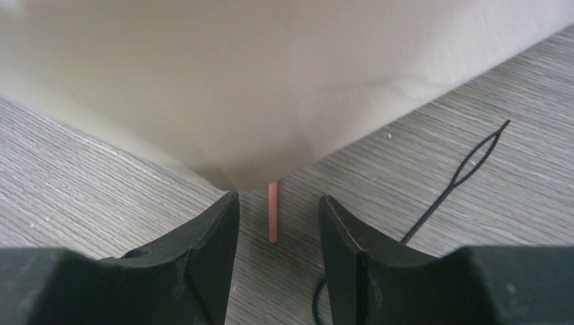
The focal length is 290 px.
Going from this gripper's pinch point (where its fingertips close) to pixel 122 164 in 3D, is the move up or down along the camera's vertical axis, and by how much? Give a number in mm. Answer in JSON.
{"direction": "up", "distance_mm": 19}

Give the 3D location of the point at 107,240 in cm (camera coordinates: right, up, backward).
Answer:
(-9.6, -4.0, -15.8)

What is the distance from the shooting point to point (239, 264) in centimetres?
14.9

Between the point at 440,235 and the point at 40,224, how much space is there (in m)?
0.215

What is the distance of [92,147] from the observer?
17.2 centimetres

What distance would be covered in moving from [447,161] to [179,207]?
14.5 cm

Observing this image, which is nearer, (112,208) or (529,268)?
(529,268)

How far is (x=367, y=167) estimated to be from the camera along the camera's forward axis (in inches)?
6.12

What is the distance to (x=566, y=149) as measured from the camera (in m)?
0.148

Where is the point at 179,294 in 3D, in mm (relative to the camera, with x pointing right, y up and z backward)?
(-22, -27, -62)

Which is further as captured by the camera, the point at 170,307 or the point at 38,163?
the point at 38,163

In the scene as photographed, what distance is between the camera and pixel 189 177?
0.533ft

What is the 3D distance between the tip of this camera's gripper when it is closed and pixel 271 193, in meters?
0.007

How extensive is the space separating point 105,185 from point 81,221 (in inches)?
0.90

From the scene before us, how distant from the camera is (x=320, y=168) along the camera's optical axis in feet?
0.518

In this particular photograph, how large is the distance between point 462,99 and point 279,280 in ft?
0.455

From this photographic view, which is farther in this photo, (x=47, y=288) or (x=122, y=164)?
(x=122, y=164)

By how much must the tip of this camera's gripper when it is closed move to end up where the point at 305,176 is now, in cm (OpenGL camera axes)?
(1.5, 1.3, -0.8)

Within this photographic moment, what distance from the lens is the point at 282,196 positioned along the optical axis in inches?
6.14

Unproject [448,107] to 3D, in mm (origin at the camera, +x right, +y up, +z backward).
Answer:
(91, 32, -160)

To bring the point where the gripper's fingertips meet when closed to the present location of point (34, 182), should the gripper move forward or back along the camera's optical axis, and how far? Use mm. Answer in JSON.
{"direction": "forward", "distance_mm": 21}

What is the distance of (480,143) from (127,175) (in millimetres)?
194

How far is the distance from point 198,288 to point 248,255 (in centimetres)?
7.6

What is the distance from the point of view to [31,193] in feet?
0.554

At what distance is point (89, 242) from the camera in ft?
0.519

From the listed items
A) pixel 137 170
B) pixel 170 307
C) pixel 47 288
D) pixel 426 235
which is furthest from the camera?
pixel 137 170

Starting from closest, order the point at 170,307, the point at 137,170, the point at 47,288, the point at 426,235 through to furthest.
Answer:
the point at 47,288 < the point at 170,307 < the point at 426,235 < the point at 137,170
